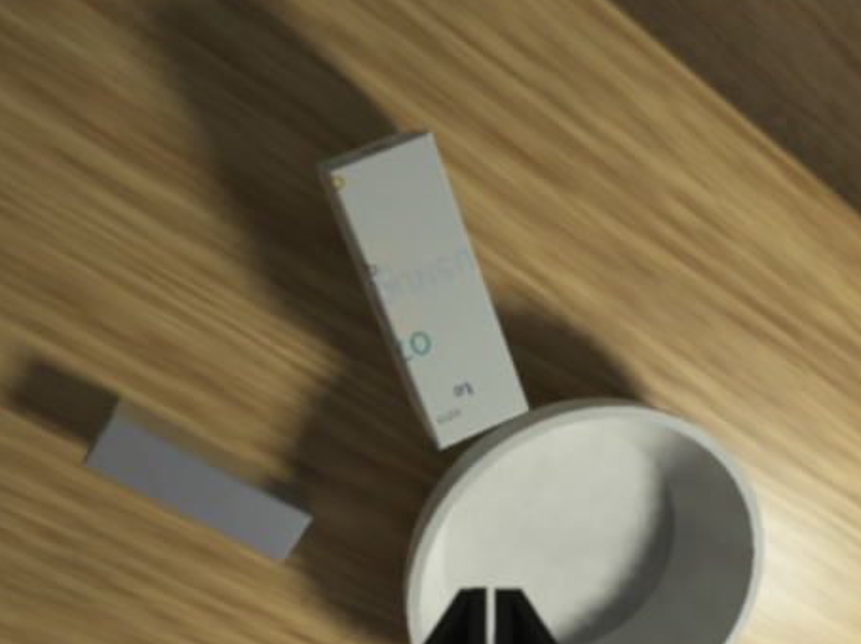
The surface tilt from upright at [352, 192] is 89 degrees.
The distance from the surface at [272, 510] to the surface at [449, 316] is 80 millimeters.
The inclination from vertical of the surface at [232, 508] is 90 degrees.
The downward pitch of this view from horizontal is 74 degrees.
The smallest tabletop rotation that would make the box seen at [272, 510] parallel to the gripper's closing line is 36 degrees.
